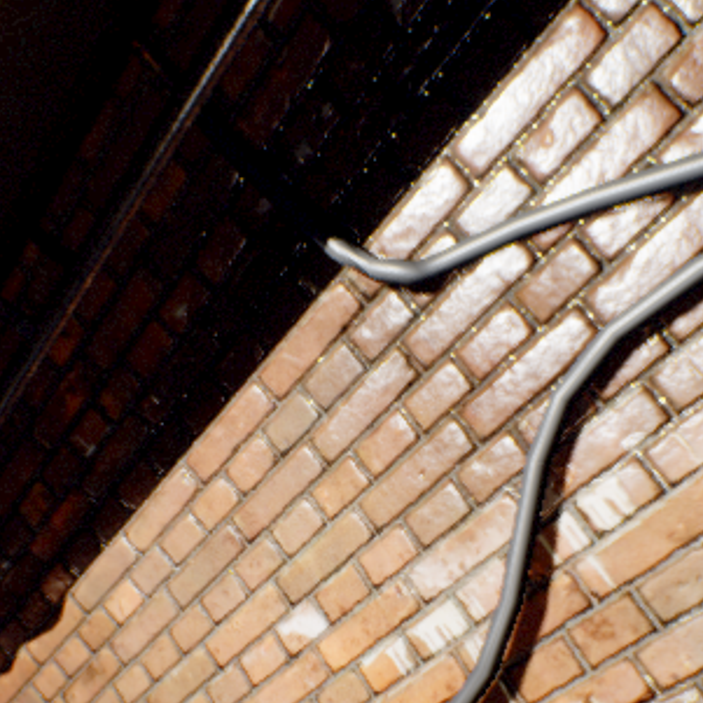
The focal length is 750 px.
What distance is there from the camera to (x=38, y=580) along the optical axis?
2112mm

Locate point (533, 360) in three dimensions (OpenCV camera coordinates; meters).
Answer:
(0.34, 0.03, 1.41)

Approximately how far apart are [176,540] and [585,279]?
1174 mm

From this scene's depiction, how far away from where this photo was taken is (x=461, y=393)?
1.49m

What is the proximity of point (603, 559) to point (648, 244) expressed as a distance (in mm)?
552

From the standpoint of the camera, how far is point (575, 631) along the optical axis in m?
1.31

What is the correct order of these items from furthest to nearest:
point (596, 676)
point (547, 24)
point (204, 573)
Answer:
point (204, 573) → point (547, 24) → point (596, 676)

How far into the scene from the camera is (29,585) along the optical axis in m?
2.13

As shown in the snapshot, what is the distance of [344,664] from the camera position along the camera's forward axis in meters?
1.60

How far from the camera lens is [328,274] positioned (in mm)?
1615

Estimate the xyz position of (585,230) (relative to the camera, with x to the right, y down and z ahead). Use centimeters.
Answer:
(41, -20, 137)

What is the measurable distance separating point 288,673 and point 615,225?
120cm

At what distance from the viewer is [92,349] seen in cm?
187

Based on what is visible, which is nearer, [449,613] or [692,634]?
[692,634]

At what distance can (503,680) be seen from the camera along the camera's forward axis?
4.54 ft

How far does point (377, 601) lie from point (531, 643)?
0.36 metres

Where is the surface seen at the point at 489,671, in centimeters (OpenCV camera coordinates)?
(26, 60, 130)

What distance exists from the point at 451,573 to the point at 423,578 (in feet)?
0.22

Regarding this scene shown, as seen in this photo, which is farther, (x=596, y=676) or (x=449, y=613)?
(x=449, y=613)

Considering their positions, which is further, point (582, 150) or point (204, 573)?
point (204, 573)

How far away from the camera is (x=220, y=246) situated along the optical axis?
67.0 inches

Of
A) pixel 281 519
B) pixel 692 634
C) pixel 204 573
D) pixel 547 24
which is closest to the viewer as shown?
pixel 692 634

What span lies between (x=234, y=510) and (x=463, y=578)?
0.61 metres
